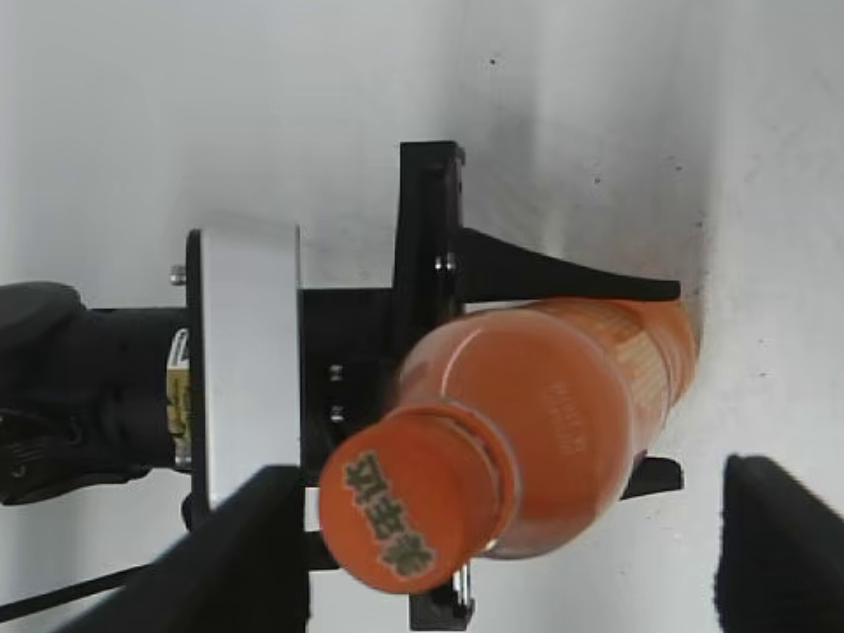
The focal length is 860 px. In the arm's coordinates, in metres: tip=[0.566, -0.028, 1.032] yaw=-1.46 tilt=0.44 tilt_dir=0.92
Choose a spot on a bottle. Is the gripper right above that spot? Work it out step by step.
Bottle: pixel (522, 423)
Spot straight below the gripper: (611, 425)
Gap right in the image ≈ -0.014 m
Gap up in the image ≈ 0.005 m
Image right, in the arm's axes = (cos(yaw), sin(yaw)) = (cos(-1.46), sin(-1.46)) = (0.111, -0.994)
Image up, in the arm's axes = (-sin(yaw), cos(yaw)) = (0.994, 0.111)
Move = gap right × image right + gap up × image up = -0.014 × (0.111, -0.994) + 0.005 × (0.994, 0.111) = (0.003, 0.014) m
Target = tip + move = (0.566, -0.028) + (0.003, 0.014) = (0.569, -0.014) m
Length of the move = √(0.003² + 0.014²) = 0.014 m
Lined up (within 0.02 m)? 0.014 < 0.02, so yes
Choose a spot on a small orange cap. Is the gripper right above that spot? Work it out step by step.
Small orange cap: pixel (411, 488)
Spot straight below the gripper: (611, 425)
Gap right in the image ≈ -0.022 m
Gap up in the image ≈ 0.000 m
Image right, in the arm's axes = (cos(yaw), sin(yaw)) = (cos(-1.46), sin(-1.46)) = (0.111, -0.994)
Image up, in the arm's axes = (-sin(yaw), cos(yaw)) = (0.994, 0.111)
Move = gap right × image right + gap up × image up = -0.022 × (0.111, -0.994) + 0.000 × (0.994, 0.111) = (-0.002, 0.022) m
Target = tip + move = (0.566, -0.028) + (-0.002, 0.022) = (0.564, -0.006) m
Length of the move = √((-0.002)² + 0.022²) = 0.022 m
Lined up (within 0.02 m)? 0.022 ≥ 0.02, so no
